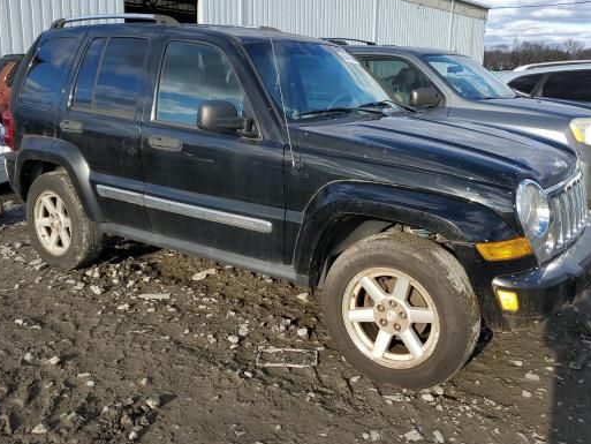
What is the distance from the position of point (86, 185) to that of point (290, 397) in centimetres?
231

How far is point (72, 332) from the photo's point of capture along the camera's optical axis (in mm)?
3850

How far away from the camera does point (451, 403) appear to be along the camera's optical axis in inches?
123

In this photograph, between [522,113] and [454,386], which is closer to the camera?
[454,386]

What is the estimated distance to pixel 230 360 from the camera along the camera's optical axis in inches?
139

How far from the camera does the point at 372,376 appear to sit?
3273 millimetres

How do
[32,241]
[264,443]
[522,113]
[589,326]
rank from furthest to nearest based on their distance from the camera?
[522,113] → [32,241] → [589,326] → [264,443]

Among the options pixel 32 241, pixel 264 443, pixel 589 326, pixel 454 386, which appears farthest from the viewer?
pixel 32 241

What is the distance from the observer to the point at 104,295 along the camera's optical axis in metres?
4.46

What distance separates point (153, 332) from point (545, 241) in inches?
96.7

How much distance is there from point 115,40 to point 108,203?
3.91 ft

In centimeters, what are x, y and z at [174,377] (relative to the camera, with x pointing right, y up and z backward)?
(-68, -87, -332)

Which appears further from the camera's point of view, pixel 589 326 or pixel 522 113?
pixel 522 113

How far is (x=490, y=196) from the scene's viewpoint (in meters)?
2.86

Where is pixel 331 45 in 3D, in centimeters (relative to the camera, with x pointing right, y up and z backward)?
(27, 135, -445)

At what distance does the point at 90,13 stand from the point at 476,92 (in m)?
9.75

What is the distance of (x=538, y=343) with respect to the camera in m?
3.79

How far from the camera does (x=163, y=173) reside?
3.94 metres

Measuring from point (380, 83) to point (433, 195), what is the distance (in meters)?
2.00

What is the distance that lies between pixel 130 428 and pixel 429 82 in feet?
16.5

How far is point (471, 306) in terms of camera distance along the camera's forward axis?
9.73 feet

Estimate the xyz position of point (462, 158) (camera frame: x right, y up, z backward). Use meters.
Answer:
(0.86, 0.33, -3.02)

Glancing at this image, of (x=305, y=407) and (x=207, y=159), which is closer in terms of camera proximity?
(x=305, y=407)
